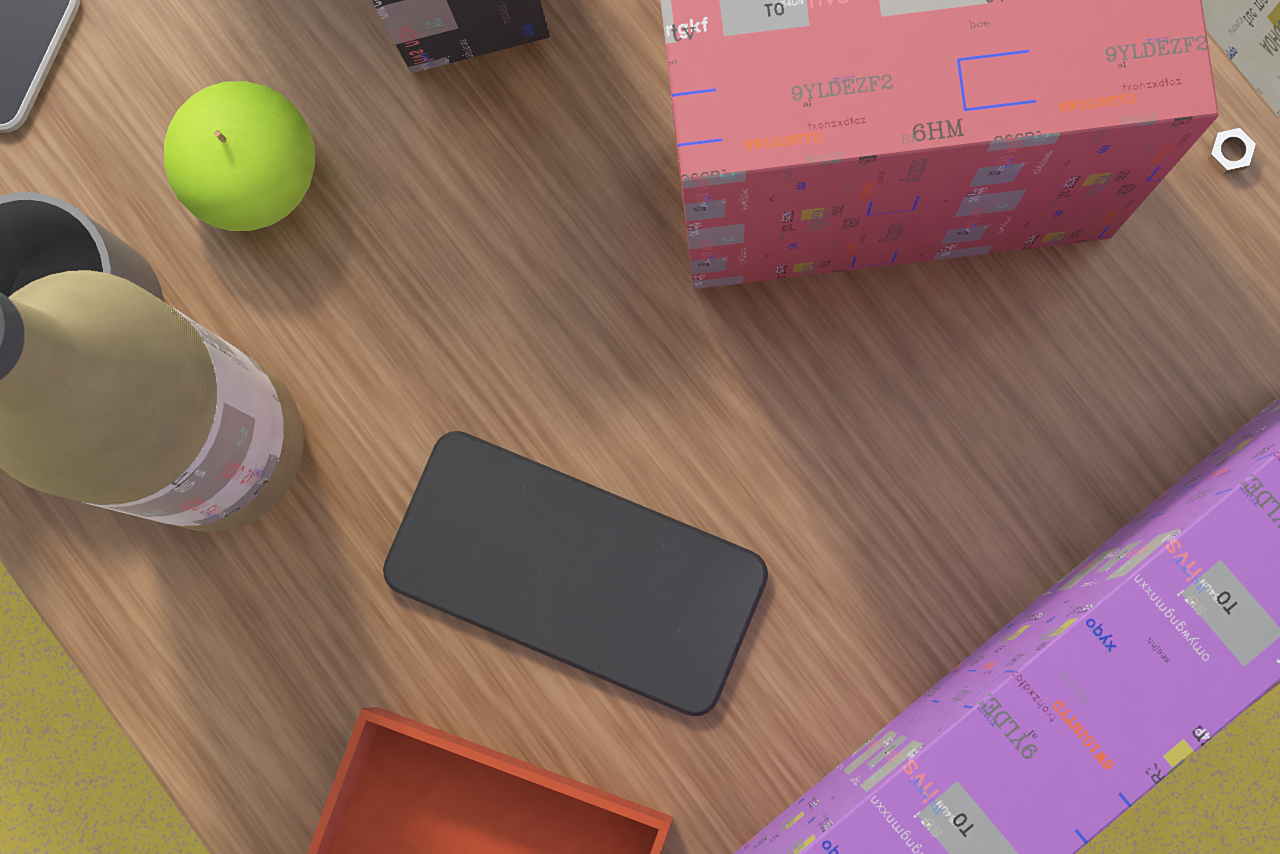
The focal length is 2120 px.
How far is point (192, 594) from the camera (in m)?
0.883
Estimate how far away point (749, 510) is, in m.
0.877
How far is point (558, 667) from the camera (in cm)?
87.3
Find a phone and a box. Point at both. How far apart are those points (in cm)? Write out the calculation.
Phone: pixel (576, 573), depth ≈ 86.9 cm
Box: pixel (923, 126), depth ≈ 68.8 cm
Difference in the image plane ≈ 19.7 cm
Depth difference = 86.9 − 68.8 = 18.1 cm
Straight-line distance = √(difference in the image plane² + depth difference²) = √(19.7² + 18.1²) = 26.8 cm
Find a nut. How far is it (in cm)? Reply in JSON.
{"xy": [1237, 139], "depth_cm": 88.0}
